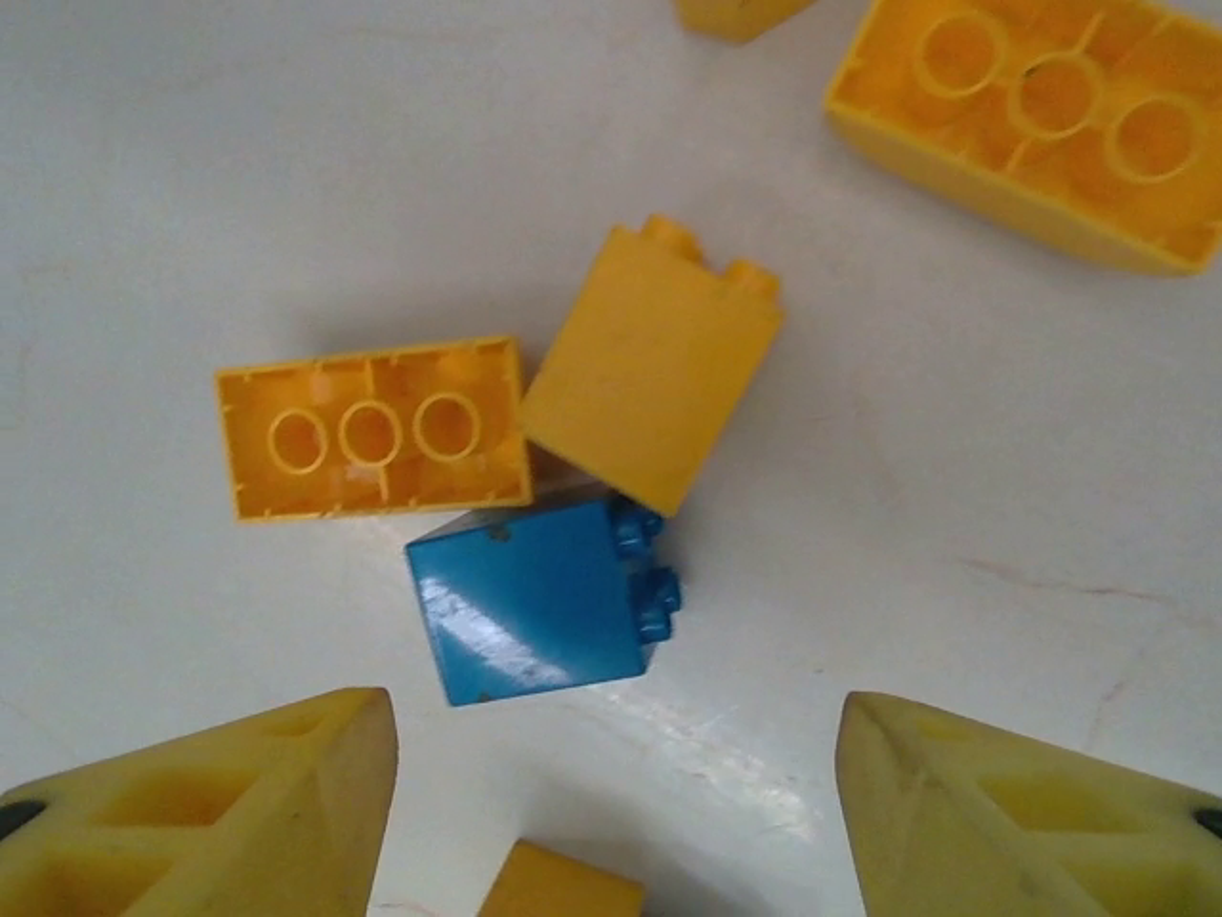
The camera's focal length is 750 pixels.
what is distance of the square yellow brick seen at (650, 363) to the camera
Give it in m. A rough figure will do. 0.12 m
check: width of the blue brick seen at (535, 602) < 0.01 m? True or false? false
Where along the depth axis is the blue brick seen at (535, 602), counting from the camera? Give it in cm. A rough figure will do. 13 cm
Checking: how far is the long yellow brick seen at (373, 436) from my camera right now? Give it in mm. 148 mm
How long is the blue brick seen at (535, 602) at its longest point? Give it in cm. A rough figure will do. 5 cm
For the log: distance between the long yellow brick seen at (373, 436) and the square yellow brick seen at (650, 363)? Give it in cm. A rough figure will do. 6 cm
